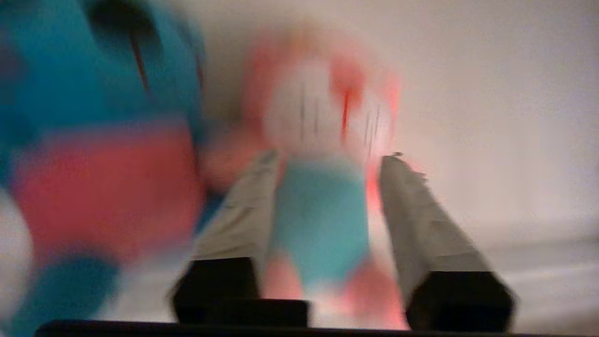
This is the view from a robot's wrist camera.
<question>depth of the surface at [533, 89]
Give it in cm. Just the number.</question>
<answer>43.1</answer>
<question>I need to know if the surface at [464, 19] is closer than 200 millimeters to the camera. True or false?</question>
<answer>false</answer>
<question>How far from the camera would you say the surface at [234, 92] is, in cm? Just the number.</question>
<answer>26.5</answer>
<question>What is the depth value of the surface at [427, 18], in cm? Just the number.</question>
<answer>37.6</answer>
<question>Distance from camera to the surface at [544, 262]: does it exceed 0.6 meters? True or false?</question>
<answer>false</answer>
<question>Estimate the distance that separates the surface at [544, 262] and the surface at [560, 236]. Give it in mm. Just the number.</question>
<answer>44</answer>
